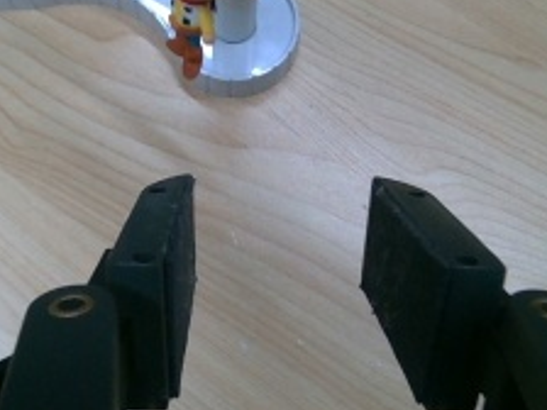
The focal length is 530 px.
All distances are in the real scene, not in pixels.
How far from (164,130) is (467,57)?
0.471ft

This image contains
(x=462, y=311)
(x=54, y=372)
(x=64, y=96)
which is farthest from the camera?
(x=64, y=96)

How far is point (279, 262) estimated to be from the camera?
21.9 centimetres

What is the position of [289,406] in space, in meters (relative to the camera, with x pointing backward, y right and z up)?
(-0.206, 0.006, -0.078)

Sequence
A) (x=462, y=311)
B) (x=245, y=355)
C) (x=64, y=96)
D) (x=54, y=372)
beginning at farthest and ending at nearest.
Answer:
(x=64, y=96) → (x=245, y=355) → (x=462, y=311) → (x=54, y=372)

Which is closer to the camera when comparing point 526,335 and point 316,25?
point 526,335

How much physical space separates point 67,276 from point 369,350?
0.411ft

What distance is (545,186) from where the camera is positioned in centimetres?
23.9

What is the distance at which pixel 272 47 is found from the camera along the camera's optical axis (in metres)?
0.23

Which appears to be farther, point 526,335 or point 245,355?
point 245,355

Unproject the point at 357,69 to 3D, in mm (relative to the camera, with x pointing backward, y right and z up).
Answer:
(-245, 38, 62)

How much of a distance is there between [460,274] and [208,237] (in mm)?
151

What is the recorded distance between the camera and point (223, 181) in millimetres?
226

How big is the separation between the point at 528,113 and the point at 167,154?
0.536ft

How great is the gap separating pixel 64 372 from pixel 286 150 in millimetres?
181

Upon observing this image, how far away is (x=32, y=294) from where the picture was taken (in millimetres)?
207

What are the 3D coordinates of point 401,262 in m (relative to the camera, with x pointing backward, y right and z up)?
(-0.093, 0.022, -0.010)

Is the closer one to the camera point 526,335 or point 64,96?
point 526,335

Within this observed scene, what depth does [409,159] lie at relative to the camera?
9.30 inches

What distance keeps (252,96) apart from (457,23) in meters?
0.10

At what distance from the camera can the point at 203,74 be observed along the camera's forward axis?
223 mm

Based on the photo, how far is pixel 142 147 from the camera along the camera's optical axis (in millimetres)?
227

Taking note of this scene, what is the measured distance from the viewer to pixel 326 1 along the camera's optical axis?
0.25m
